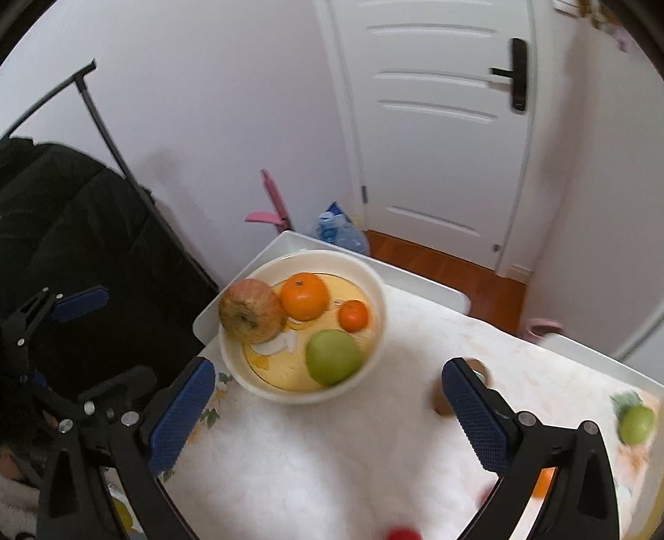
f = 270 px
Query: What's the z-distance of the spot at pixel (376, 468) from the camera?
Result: around 19.2 centimeters
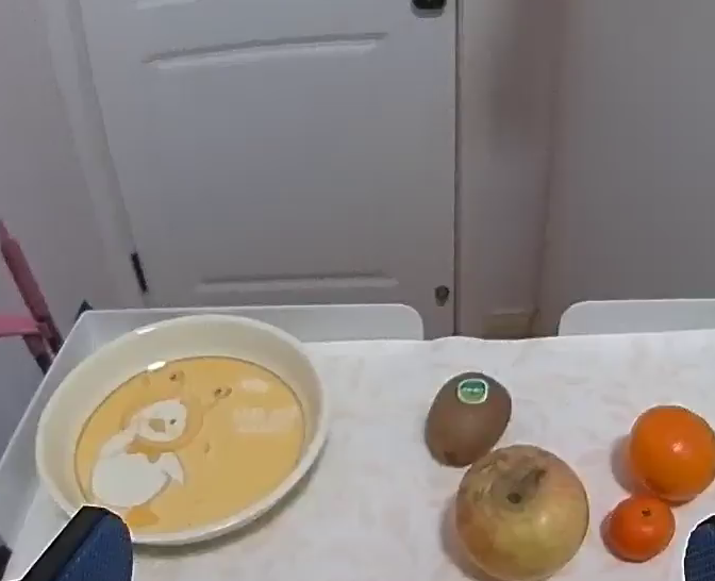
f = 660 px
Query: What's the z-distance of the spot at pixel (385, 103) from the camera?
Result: around 124.3 centimeters
